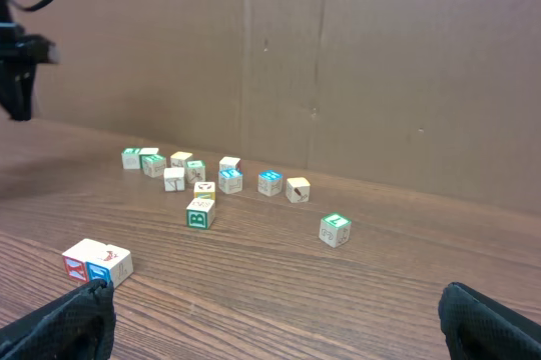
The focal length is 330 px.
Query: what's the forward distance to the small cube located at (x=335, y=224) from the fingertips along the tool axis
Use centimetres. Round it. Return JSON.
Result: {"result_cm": 29}
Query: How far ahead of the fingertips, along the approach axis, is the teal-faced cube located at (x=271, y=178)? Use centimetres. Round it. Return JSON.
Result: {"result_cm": 41}
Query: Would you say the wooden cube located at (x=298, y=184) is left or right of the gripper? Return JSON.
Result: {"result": "right"}
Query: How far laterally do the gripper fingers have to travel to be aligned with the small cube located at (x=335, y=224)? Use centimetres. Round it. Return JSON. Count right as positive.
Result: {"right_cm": 6}
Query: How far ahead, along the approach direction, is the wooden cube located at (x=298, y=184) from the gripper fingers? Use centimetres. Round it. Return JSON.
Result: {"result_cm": 40}
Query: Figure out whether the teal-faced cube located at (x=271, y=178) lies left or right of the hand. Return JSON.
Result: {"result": "left"}
